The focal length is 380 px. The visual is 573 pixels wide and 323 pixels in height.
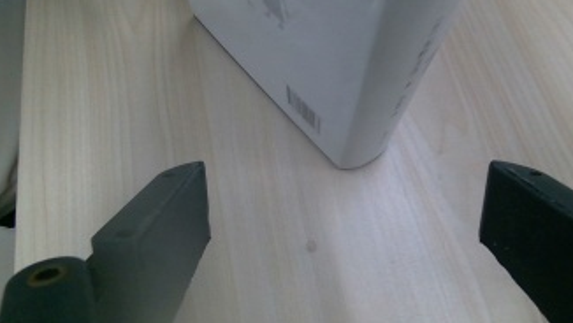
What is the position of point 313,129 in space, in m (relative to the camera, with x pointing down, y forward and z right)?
(-0.017, 0.205, 0.015)

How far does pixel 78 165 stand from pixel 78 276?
18.2 centimetres

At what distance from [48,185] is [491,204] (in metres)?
0.222

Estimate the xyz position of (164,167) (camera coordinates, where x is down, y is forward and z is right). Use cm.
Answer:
(0.4, 22.1, -6.9)

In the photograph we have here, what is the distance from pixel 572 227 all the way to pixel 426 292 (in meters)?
0.139

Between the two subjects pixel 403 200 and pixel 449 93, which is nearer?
pixel 403 200

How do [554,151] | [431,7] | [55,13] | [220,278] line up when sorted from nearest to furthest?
1. [431,7]
2. [220,278]
3. [554,151]
4. [55,13]

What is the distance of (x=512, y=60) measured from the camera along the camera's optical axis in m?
0.244

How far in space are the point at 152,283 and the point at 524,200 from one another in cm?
7.7

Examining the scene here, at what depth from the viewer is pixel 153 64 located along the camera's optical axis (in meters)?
0.247

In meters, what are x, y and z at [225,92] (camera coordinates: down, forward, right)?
(-0.043, 0.239, -0.037)

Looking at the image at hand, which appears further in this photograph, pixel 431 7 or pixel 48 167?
pixel 48 167

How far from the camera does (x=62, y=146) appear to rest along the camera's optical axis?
0.227m

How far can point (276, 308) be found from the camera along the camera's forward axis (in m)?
0.191

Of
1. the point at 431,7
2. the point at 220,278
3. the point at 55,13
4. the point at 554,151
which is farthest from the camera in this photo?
the point at 55,13

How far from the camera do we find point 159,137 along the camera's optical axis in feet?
0.749

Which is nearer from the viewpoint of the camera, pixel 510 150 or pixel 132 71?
pixel 510 150

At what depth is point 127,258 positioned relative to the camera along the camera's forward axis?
65 millimetres

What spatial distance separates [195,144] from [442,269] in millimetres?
153

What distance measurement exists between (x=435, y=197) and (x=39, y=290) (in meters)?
0.193

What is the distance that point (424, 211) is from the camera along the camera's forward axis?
0.208 meters

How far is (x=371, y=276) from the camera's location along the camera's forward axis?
196mm

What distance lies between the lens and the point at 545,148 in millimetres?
220
